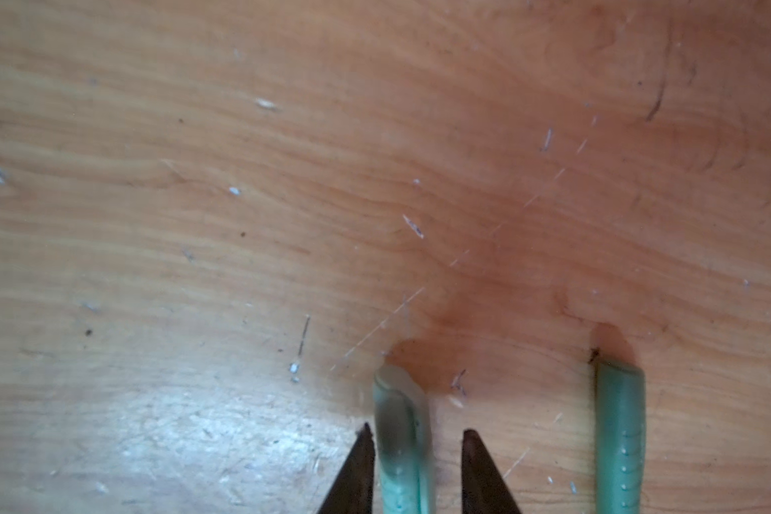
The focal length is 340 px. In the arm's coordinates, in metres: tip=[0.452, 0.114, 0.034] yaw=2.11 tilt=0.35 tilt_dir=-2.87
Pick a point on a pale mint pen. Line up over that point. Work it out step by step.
Pale mint pen: pixel (400, 435)
Going straight down, the gripper lands at: (412, 439)
Gap right in the image ≈ -0.003 m
Gap up in the image ≈ 0.001 m
Image right, in the arm's axes = (cos(yaw), sin(yaw)) = (cos(2.11), sin(2.11)) = (-0.513, 0.858)
Image up, in the arm's axes = (-sin(yaw), cos(yaw)) = (-0.858, -0.513)
Move = gap right × image right + gap up × image up = -0.003 × (-0.513, 0.858) + 0.001 × (-0.858, -0.513) = (0.001, -0.003) m
Goal = tip + move = (0.452, 0.114) + (0.001, -0.003) = (0.453, 0.111) m
Length of the move = √(0.001² + (-0.003)²) = 0.003 m
Lined up before the move (within 0.02 m)? 0.003 < 0.02, so yes
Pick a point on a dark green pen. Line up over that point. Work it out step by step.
Dark green pen: pixel (619, 435)
Going straight down, the gripper lands at: (412, 439)
Gap right in the image ≈ 0.067 m
Gap up in the image ≈ -0.006 m
Image right, in the arm's axes = (cos(yaw), sin(yaw)) = (cos(2.11), sin(2.11)) = (-0.513, 0.858)
Image up, in the arm's axes = (-sin(yaw), cos(yaw)) = (-0.858, -0.513)
Move = gap right × image right + gap up × image up = 0.067 × (-0.513, 0.858) + (-0.006) × (-0.858, -0.513) = (-0.029, 0.061) m
Goal = tip + move = (0.452, 0.114) + (-0.029, 0.061) = (0.423, 0.175) m
Length of the move = √((-0.029)² + 0.061²) = 0.068 m
Lined up before the move (within 0.02 m)? 0.068 ≥ 0.02, so no
